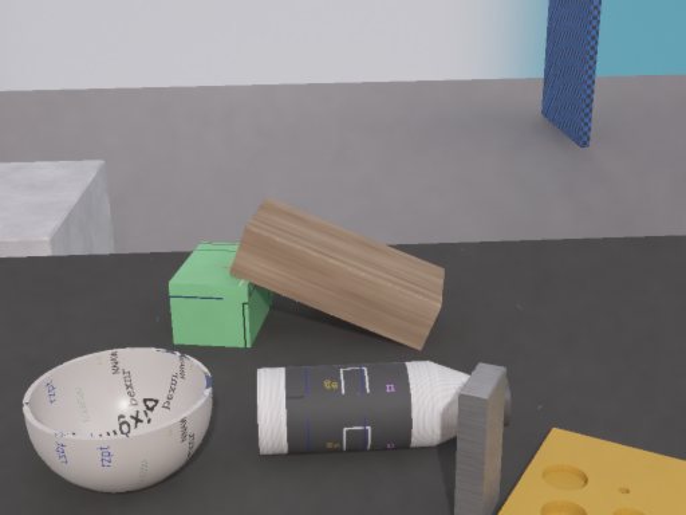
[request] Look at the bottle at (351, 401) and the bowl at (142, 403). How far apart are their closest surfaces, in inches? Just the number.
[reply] 0.9
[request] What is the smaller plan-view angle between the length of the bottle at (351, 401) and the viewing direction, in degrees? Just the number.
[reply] 86
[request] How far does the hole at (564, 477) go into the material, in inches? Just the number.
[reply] 0.2
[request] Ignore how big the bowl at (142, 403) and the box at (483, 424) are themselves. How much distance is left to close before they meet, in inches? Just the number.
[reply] 5.2
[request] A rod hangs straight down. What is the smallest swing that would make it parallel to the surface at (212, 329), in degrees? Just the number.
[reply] 0
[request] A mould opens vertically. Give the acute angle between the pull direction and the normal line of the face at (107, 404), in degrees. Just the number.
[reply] 59
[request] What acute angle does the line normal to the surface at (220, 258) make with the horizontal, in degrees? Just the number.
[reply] 90
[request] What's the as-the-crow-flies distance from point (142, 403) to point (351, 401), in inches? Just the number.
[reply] 5.0
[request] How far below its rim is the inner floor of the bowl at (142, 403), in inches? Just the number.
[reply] 1.9
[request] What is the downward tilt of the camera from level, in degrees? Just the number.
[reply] 21
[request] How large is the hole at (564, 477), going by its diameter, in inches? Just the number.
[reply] 0.9
